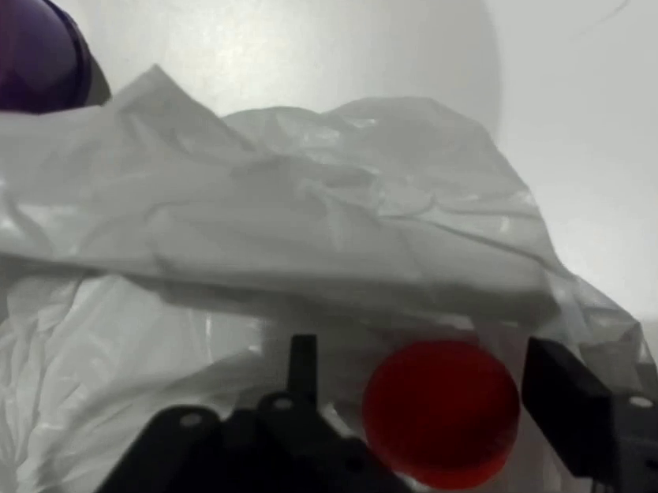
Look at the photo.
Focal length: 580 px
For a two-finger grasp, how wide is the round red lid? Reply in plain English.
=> The span of the round red lid from edge to edge is 0.045 m.
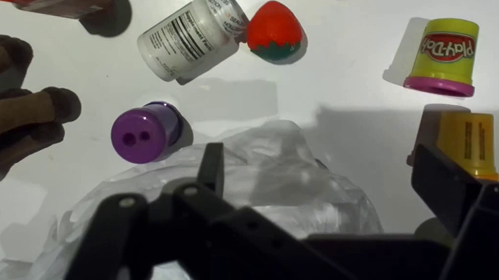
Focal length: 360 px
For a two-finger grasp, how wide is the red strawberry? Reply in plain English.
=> The span of the red strawberry from edge to edge is 0.045 m.
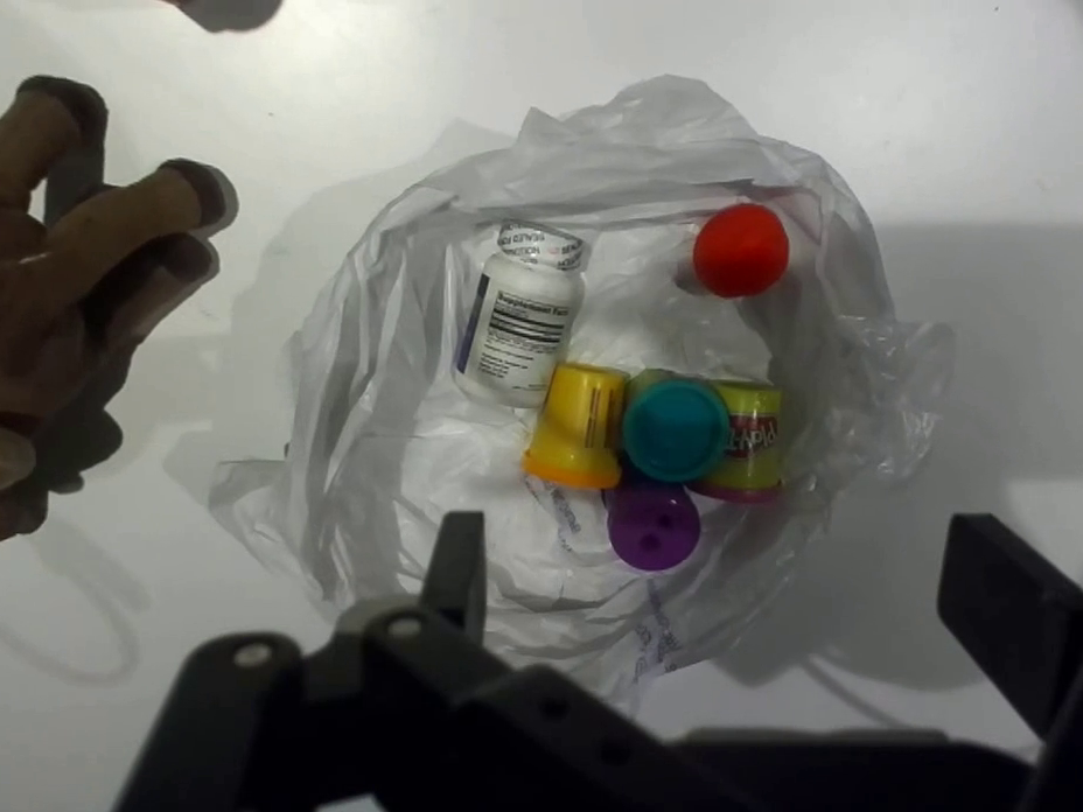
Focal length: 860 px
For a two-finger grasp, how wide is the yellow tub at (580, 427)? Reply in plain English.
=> The span of the yellow tub at (580, 427) from edge to edge is 0.040 m.
